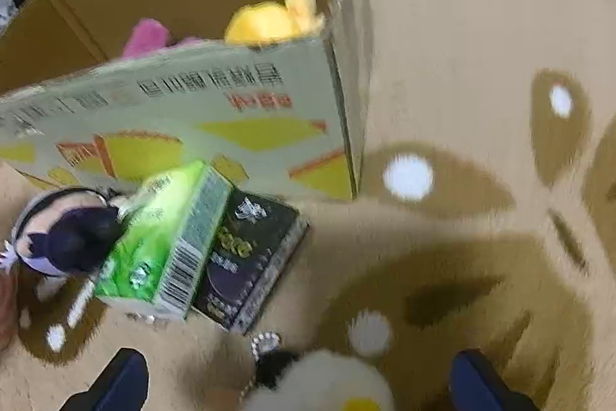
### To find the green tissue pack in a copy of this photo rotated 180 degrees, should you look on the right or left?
Right.

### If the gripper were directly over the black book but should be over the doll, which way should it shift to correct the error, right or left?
Left.

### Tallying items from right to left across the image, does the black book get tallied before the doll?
Yes.

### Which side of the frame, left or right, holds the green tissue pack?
Left.

